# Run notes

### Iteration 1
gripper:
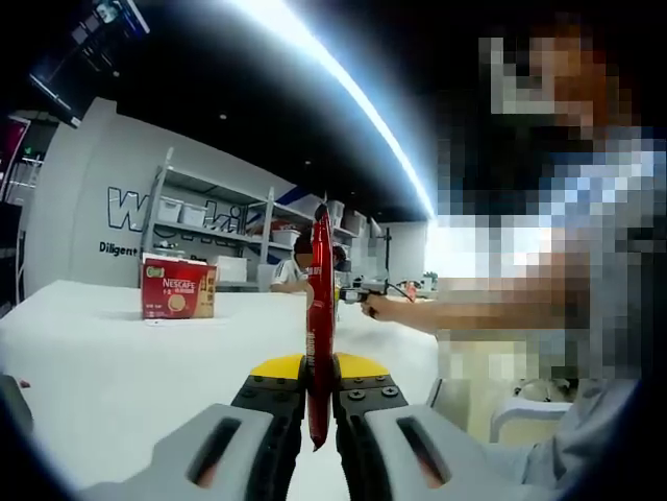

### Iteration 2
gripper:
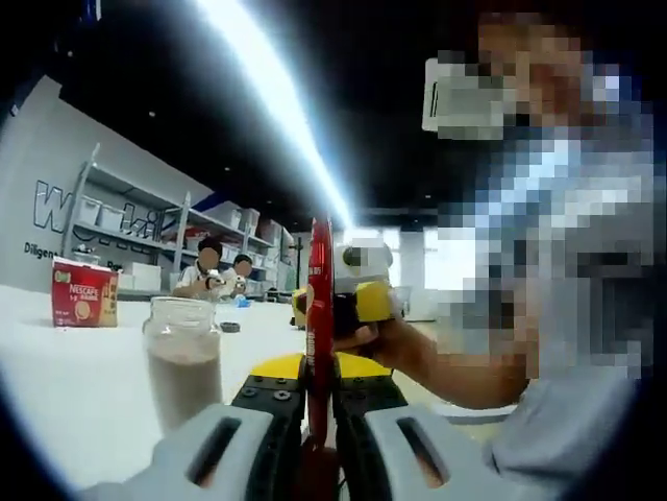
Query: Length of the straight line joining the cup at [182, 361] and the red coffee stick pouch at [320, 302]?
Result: 0.4 ft.
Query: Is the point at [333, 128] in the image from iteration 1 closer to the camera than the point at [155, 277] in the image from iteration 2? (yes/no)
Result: No.
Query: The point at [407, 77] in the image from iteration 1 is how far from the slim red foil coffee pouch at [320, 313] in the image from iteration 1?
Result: 8.0 ft.
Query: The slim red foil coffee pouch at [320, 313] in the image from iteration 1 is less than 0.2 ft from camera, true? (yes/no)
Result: No.
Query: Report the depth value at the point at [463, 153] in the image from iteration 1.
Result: 8.5 ft.
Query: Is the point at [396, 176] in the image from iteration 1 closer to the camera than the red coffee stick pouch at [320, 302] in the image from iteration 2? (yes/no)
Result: No.
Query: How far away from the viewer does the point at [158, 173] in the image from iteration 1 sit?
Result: 6.6 ft.
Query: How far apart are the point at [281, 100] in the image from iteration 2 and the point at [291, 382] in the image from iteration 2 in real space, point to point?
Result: 7.2 ft.
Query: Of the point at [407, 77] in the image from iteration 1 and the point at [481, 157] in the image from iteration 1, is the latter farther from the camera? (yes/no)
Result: Yes.
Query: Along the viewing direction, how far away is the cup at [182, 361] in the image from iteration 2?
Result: 0.4 ft.
